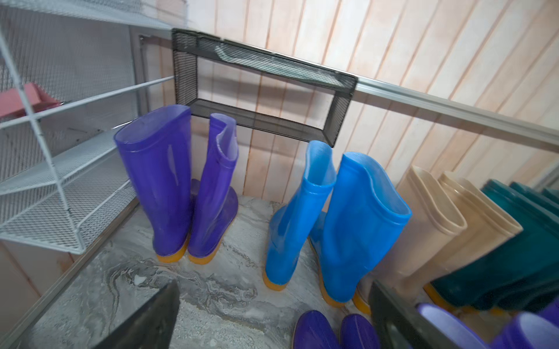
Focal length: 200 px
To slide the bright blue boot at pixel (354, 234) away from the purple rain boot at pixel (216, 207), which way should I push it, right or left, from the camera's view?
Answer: right
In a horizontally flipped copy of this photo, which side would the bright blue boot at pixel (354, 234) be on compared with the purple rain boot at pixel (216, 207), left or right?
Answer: left
